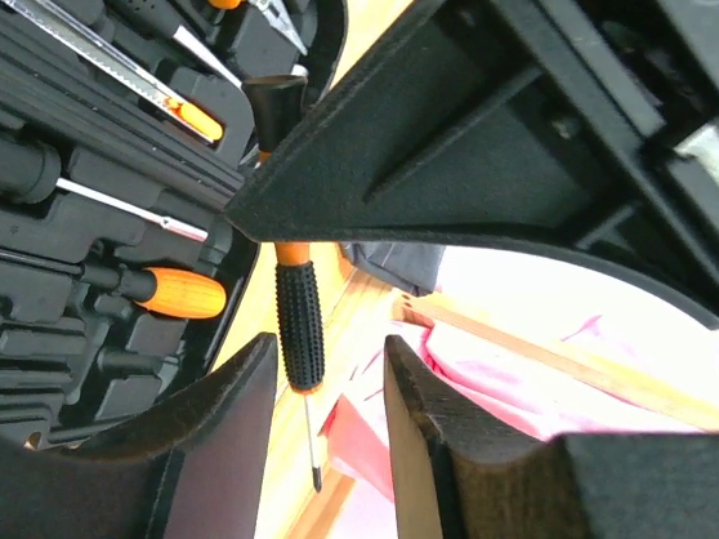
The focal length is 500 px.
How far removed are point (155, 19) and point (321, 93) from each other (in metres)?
0.13

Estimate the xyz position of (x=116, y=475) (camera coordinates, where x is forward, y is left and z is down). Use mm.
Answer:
(47, 23, 20)

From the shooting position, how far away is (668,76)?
96 millimetres

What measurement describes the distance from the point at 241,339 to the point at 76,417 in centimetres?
15.8

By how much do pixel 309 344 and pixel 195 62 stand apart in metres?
0.18

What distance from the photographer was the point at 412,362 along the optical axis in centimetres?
11.5

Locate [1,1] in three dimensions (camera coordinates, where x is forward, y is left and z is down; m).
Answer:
(0.166, 0.120, -0.090)

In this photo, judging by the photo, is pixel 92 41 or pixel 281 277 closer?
pixel 281 277

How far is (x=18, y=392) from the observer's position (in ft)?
0.71

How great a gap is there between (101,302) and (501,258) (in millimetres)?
612

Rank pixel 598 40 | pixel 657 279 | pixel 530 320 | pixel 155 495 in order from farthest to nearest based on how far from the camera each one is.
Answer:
pixel 530 320 → pixel 657 279 → pixel 598 40 → pixel 155 495

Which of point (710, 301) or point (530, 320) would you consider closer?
point (710, 301)

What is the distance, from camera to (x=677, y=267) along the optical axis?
11.5 centimetres

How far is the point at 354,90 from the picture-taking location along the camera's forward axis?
0.11 meters

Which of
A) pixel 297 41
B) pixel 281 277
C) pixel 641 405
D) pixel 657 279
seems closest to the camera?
pixel 657 279

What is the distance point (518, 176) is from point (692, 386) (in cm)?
67.0

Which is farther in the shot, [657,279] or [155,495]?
[657,279]

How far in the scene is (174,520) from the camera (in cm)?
6.2

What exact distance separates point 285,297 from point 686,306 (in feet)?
0.33

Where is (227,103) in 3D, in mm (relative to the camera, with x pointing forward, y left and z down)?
(267, 71, -88)

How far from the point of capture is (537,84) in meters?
0.10

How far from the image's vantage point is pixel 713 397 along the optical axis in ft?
2.05

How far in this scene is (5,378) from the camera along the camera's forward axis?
0.21 meters
